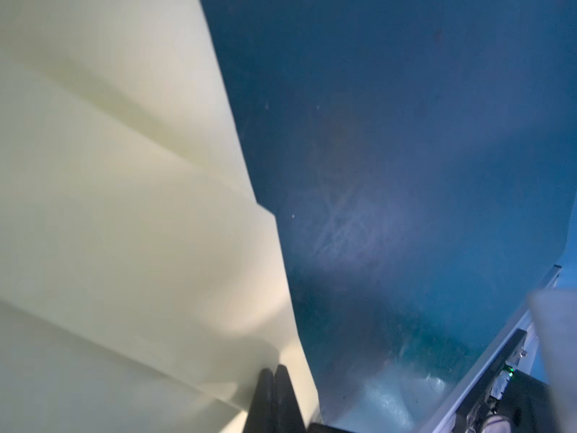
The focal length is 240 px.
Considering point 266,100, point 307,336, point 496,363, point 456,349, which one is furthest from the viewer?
point 496,363

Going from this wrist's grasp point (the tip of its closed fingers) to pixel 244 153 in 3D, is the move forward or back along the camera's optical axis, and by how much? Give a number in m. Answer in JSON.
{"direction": "back", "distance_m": 0.020}

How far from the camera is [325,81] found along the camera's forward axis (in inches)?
3.31

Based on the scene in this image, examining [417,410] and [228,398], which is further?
[417,410]

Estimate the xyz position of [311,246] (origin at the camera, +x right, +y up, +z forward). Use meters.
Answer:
(0.009, -0.011, 0.097)

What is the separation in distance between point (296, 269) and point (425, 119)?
0.093 metres

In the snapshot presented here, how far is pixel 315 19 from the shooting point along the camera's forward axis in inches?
3.06

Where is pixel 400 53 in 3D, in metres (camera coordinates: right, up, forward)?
(0.045, 0.061, 0.103)

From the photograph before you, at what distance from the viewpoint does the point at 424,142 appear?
0.414ft

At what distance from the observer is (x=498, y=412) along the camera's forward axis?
0.970 feet

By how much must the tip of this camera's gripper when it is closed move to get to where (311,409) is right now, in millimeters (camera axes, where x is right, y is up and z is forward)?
(18, -33, 24)

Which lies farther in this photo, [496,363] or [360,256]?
[496,363]

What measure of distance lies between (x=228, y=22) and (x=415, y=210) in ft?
0.386

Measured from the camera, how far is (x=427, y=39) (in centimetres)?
11.2

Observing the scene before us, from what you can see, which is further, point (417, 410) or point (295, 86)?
point (417, 410)

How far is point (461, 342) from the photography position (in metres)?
0.232

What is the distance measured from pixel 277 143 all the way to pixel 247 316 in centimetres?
5.5

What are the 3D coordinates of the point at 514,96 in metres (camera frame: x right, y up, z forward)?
(0.153, 0.076, 0.178)

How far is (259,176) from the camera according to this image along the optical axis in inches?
3.01

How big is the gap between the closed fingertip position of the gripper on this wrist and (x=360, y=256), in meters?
0.060

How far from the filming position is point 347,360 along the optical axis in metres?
0.126

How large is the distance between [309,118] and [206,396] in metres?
0.093

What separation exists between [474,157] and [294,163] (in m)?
0.140

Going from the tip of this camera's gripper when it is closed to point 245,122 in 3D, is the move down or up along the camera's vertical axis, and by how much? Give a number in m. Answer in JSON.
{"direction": "up", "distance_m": 0.080}

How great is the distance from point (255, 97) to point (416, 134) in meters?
0.086

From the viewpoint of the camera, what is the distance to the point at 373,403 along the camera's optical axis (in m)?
0.153

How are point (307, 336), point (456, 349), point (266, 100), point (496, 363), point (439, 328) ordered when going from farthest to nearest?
point (496, 363)
point (456, 349)
point (439, 328)
point (307, 336)
point (266, 100)
